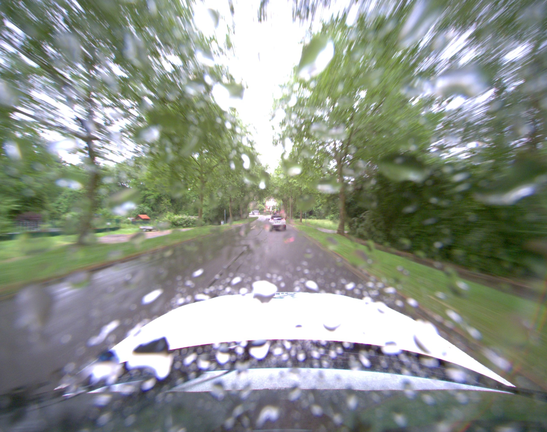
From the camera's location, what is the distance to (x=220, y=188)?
43862 mm

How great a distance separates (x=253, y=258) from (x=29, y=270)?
5.65m

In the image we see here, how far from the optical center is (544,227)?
7843 millimetres

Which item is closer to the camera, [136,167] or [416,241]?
[416,241]

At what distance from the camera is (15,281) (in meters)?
4.34

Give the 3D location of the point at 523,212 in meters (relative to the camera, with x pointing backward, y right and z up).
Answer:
(-8.21, 9.88, 0.09)

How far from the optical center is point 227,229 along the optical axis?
22.2m

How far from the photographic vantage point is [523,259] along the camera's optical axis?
28.0 ft

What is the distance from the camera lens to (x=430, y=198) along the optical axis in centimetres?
1334

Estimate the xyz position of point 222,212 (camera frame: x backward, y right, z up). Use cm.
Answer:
(-4987, -1330, 60)

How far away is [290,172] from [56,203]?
69354 mm

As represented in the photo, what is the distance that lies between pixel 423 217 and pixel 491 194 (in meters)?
3.64

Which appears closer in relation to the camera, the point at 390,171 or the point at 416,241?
the point at 416,241

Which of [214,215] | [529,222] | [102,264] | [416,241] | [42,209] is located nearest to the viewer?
[102,264]

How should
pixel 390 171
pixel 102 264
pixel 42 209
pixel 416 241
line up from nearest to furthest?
1. pixel 102 264
2. pixel 416 241
3. pixel 390 171
4. pixel 42 209

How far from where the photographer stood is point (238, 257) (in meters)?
7.33

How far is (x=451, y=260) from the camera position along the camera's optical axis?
38.5ft

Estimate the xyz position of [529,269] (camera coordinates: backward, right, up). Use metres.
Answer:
(-8.49, 10.45, -2.23)

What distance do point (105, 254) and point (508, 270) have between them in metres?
16.7

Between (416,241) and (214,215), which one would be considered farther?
(214,215)

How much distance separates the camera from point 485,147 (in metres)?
9.16

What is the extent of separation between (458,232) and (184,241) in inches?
604

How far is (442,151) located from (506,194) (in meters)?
4.02
